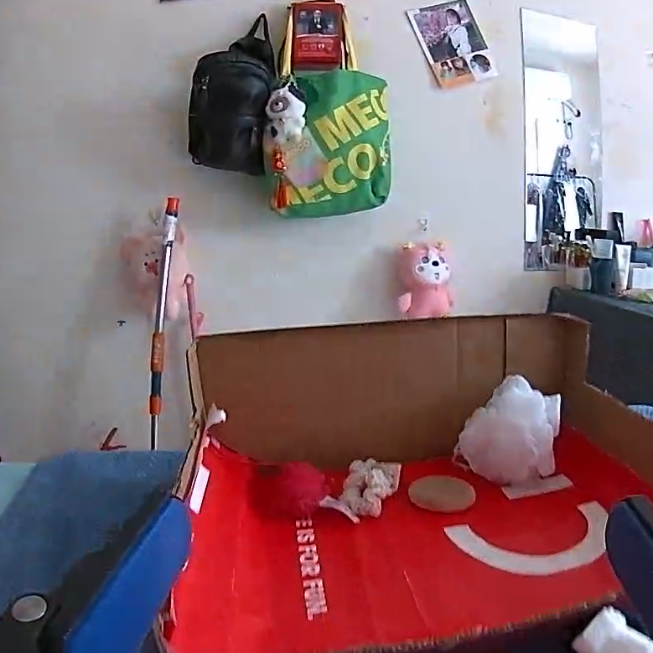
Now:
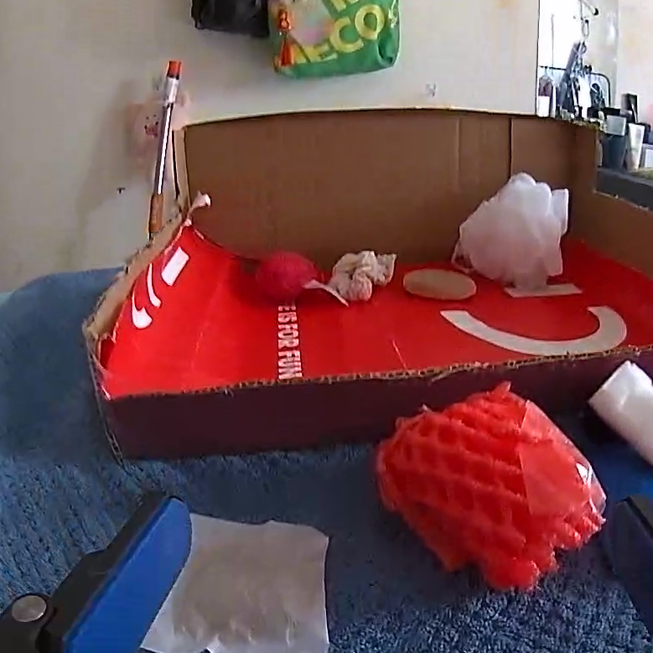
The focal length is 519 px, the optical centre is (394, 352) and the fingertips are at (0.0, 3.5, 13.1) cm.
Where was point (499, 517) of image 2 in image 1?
out of view
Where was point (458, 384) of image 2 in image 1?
[464, 650]
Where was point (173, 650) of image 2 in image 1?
out of view
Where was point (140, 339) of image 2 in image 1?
[184, 589]
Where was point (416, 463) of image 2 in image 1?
out of view
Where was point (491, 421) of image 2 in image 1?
out of view
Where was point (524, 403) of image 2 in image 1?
out of view
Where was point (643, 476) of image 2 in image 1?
out of view
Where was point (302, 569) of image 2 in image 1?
out of view
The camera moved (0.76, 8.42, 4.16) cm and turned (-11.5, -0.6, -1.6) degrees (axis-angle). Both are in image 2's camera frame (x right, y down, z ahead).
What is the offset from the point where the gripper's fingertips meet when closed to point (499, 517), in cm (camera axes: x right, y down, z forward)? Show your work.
Match in image 1: out of view, so can't triangulate
Depth ≈ 14.1 cm
Right of the camera ≈ 3.0 cm
Down from the camera ≈ 4.7 cm
From the fingertips = (right, down, depth) − fingertips = (3.0, 4.7, 14.1) − (0.0, 3.5, 13.1) = (3.0, 1.2, 1.0) cm
Between the fingers? maybe
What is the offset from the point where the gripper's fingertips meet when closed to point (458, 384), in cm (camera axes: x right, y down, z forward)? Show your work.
Match in image 1: (464, 650)
Lens distortion: too large to triangulate
Depth ≈ 20.6 cm
Right of the camera = (x − centre x) × depth ÷ focal length = (458 − 394) × 20.6 ÷ 519 = 2.5 cm
Down from the camera = (y − centre y) × depth ÷ focal length = (384 − 352) × 20.6 ÷ 519 = 1.3 cm
From the fingertips = (right, down, depth) − fingertips = (2.5, 1.3, 20.6) − (0.0, 3.5, 13.1) = (2.5, -2.2, 7.5) cm
Between the fingers? no
